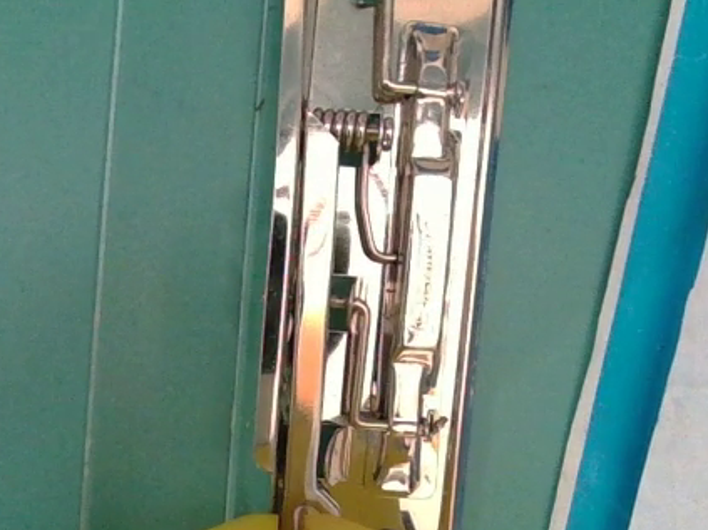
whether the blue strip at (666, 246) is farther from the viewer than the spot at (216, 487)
yes
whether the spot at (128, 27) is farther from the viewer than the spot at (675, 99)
no
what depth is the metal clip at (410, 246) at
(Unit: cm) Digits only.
9.7
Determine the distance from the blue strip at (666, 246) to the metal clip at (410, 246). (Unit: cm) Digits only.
4.6
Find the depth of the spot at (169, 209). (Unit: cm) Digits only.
9.1
